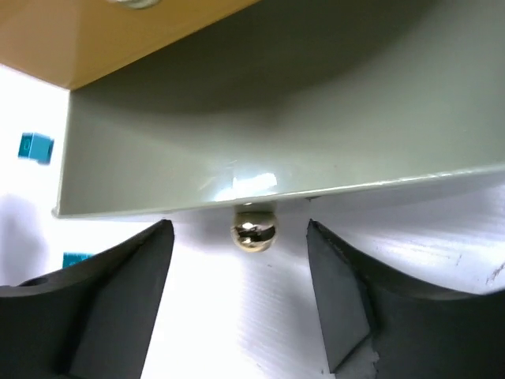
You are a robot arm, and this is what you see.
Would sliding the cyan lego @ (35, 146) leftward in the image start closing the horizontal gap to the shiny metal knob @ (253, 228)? no
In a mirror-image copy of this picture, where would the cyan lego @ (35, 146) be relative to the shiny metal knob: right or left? right
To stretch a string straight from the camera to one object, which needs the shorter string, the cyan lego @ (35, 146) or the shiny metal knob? the shiny metal knob
